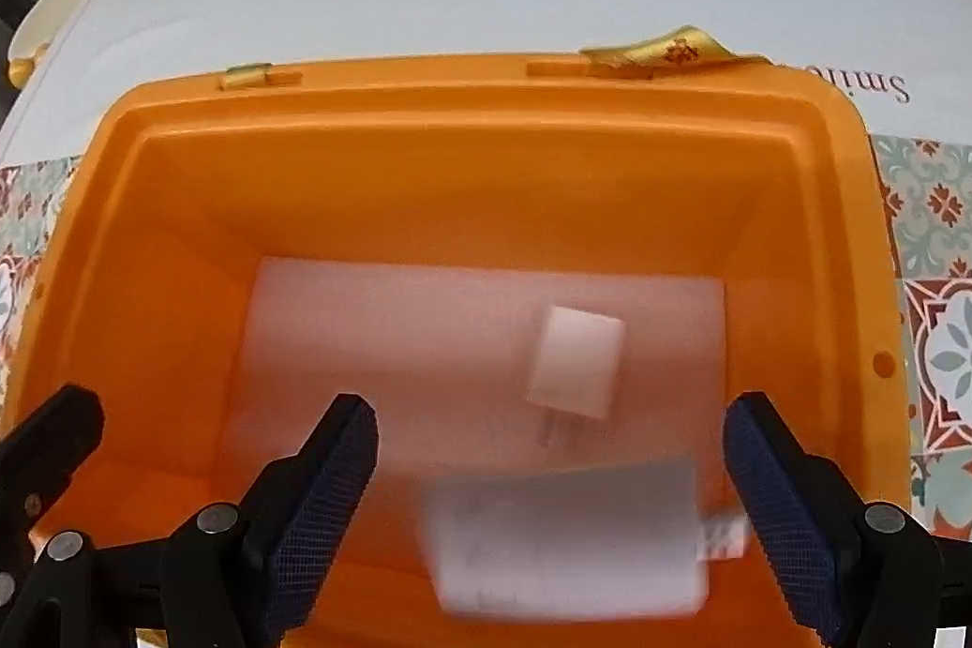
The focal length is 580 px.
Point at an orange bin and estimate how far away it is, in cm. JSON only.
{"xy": [850, 187], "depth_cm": 15.2}
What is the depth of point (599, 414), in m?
0.235
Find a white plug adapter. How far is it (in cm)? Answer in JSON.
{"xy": [577, 360], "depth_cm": 24.7}
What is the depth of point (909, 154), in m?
0.321
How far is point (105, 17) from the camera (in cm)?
47.6
